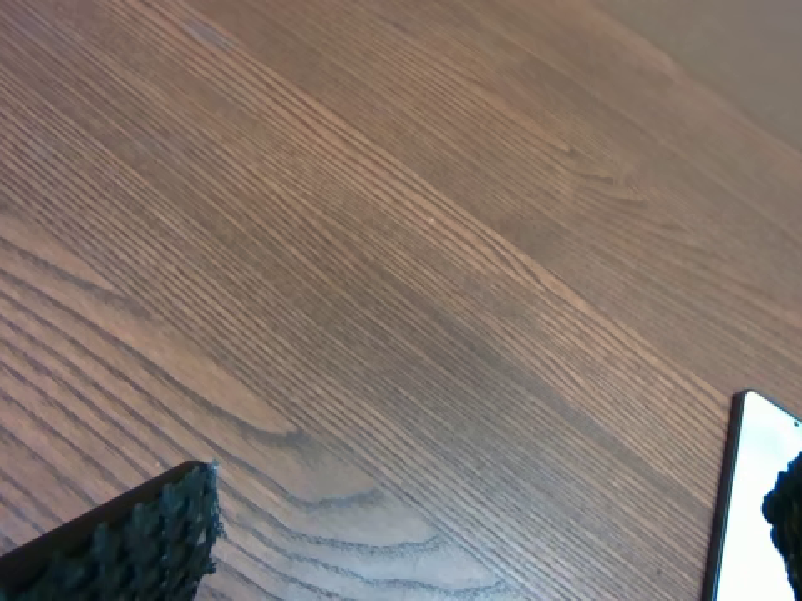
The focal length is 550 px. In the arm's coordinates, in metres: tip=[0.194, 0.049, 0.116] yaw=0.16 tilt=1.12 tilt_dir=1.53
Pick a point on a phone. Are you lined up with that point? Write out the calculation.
Phone: at (771, 434)
Going straight down, the gripper lands at: (334, 589)
Error right in the picture ≈ 0.230 m
Error up in the picture ≈ 0.090 m
Picture right, in the arm's axes = (cos(yaw), sin(yaw)) = (cos(0.16), sin(0.16)) = (0.987, 0.159)
Picture up, in the arm's axes = (-sin(yaw), cos(yaw)) = (-0.159, 0.987)
Move = error right × picture right + error up × picture up = 0.230 × (0.987, 0.159) + 0.090 × (-0.159, 0.987) = (0.213, 0.125) m
New position = tip + move = (0.194, 0.049) + (0.213, 0.125) = (0.407, 0.174) m
Length of the move = √(0.213² + 0.125²) = 0.247 m
Lined up (within 0.02 m)? 0.247 ≥ 0.02, so no
